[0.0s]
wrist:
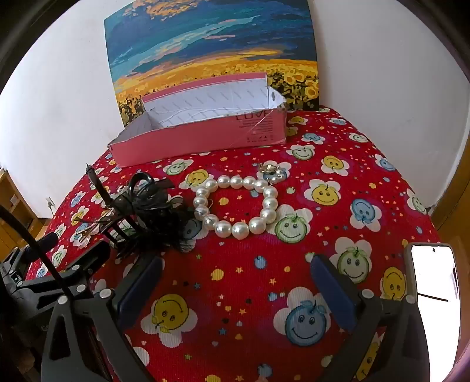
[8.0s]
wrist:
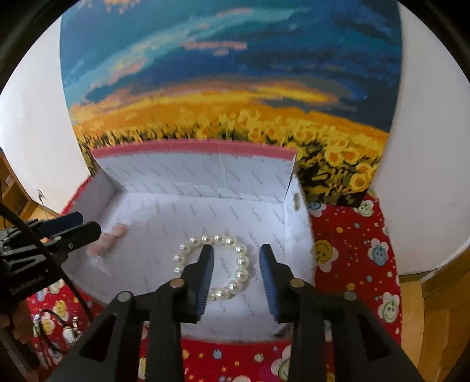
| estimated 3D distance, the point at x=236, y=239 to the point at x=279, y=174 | 83 mm |
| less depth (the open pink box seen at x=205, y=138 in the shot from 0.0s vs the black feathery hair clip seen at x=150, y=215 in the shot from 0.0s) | The black feathery hair clip |
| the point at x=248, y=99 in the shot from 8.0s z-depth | 160 mm |
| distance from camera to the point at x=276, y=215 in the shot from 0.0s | 143 mm |
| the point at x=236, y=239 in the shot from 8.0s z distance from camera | 194 mm |
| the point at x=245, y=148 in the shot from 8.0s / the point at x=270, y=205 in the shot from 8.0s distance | 88 mm |
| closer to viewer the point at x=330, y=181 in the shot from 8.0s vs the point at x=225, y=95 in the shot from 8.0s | The point at x=225, y=95 in the shot from 8.0s |
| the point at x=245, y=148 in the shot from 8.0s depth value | 164 mm |
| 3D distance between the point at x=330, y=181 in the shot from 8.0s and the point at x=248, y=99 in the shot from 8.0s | 138 mm |
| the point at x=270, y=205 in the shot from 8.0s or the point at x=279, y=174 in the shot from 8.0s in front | The point at x=279, y=174 in the shot from 8.0s |
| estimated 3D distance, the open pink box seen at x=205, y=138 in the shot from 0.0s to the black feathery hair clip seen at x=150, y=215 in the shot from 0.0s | 139 mm |
